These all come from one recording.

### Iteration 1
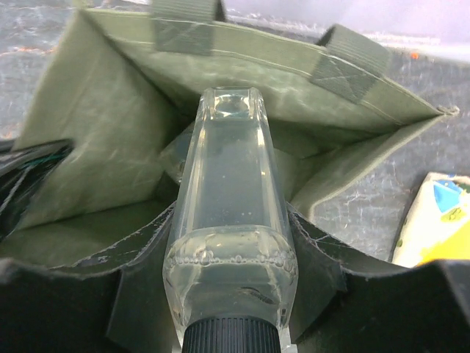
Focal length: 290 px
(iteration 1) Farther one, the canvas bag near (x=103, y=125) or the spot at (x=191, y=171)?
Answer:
My answer is the canvas bag near (x=103, y=125).
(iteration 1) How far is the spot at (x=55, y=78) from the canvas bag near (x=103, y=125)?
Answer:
Just about 0.063 metres.

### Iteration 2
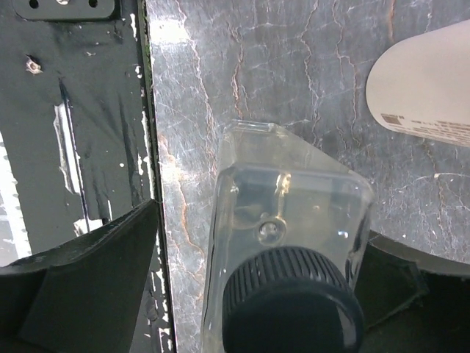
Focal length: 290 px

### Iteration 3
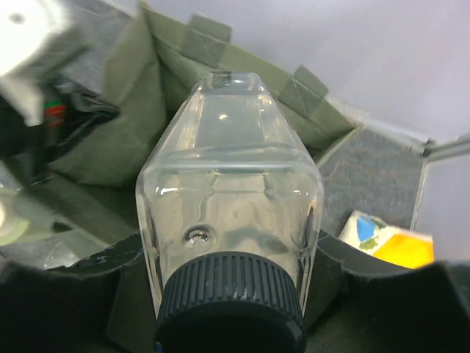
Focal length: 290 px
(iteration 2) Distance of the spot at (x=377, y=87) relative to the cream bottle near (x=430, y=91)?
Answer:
It's about 0.056 metres.

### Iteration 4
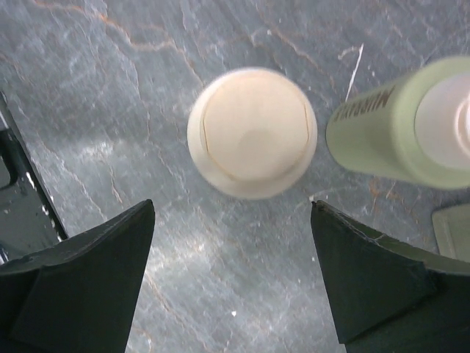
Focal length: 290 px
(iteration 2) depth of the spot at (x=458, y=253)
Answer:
About 0.268 metres from the camera.
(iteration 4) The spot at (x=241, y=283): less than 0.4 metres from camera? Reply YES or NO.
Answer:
YES
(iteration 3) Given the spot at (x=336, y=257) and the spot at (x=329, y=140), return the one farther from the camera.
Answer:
Looks like the spot at (x=329, y=140).
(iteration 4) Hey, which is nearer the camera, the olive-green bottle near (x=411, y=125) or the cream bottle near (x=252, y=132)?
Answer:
Pretty sure it's the cream bottle.
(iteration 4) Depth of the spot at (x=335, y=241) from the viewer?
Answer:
About 0.114 metres.
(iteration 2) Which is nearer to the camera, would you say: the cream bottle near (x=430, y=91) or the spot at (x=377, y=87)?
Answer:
I'd say the cream bottle near (x=430, y=91).
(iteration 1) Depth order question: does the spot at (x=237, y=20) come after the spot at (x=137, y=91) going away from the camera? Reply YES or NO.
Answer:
YES
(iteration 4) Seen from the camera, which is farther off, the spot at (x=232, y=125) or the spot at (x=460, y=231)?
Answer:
The spot at (x=460, y=231) is further.
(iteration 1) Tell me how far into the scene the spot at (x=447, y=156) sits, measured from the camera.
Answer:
I'd say 0.462 metres.
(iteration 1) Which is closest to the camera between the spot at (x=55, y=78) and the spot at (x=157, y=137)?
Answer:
The spot at (x=55, y=78) is in front.
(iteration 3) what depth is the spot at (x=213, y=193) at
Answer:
About 0.070 metres.
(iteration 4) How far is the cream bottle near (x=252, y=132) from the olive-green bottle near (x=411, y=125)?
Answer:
0.086 metres or so.
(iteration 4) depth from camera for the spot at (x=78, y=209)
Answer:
0.283 metres from the camera.
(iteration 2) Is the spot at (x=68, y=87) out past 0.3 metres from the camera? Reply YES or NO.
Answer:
NO
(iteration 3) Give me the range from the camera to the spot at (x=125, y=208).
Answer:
Roughly 0.389 metres from the viewpoint.
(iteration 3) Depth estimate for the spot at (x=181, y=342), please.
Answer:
0.061 metres or so.
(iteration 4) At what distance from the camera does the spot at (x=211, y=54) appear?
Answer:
Looks like 0.266 metres.
